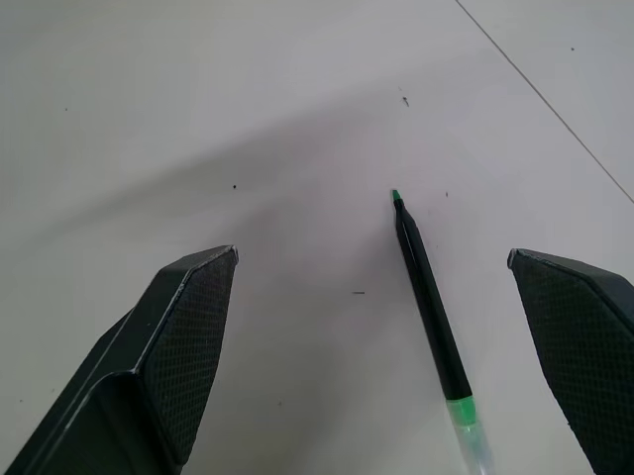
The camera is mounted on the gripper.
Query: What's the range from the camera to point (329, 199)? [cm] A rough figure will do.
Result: approximately 18 centimeters
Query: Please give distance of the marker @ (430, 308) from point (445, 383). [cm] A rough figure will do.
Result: approximately 3 centimeters
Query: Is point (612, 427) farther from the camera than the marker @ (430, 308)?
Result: no
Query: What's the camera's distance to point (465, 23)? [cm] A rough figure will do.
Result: approximately 24 centimeters
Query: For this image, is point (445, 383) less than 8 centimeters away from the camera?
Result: no
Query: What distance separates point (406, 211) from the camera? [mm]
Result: approximately 179 millimeters
